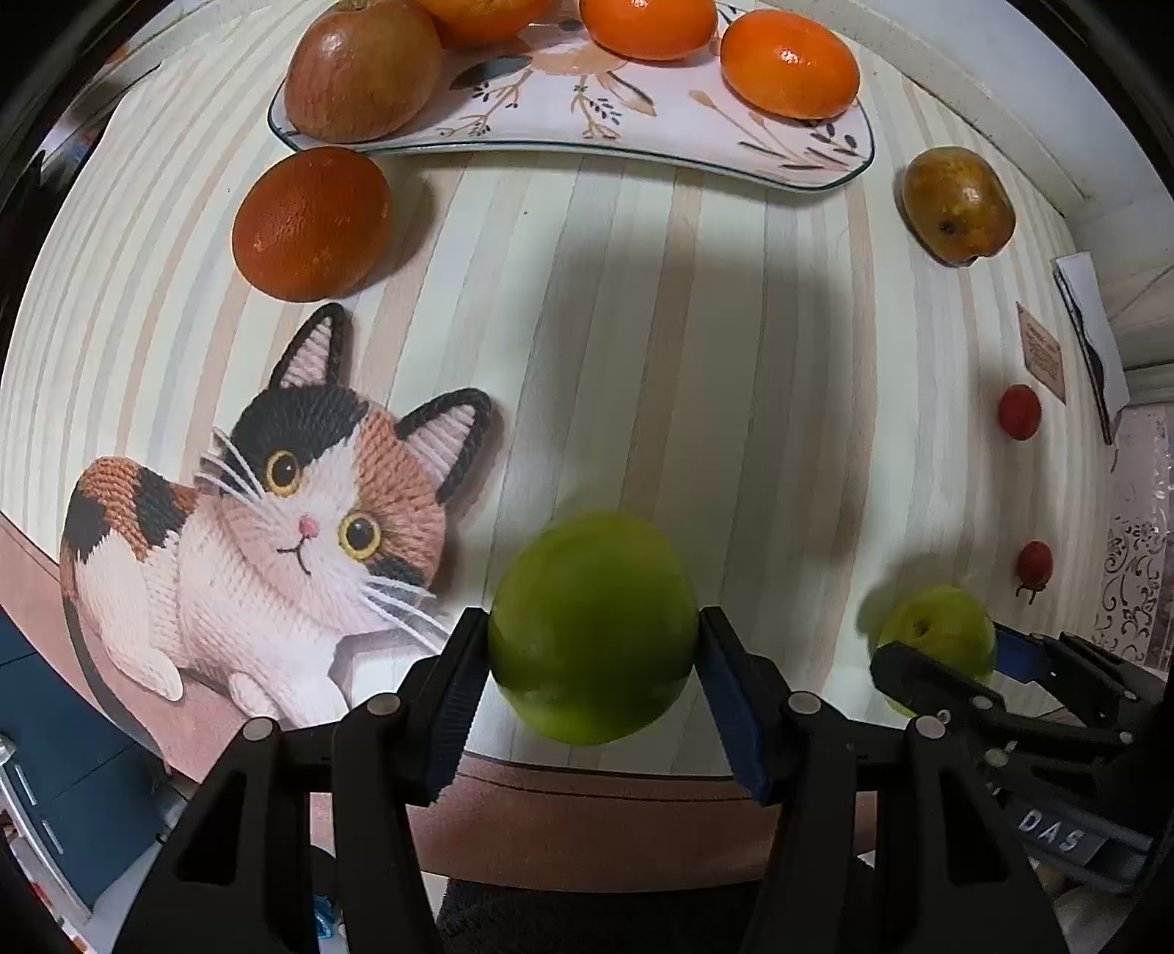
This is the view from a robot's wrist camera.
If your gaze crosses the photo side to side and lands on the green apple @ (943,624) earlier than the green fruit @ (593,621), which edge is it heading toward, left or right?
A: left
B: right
A
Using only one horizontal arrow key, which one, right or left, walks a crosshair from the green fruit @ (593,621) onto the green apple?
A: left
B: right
B
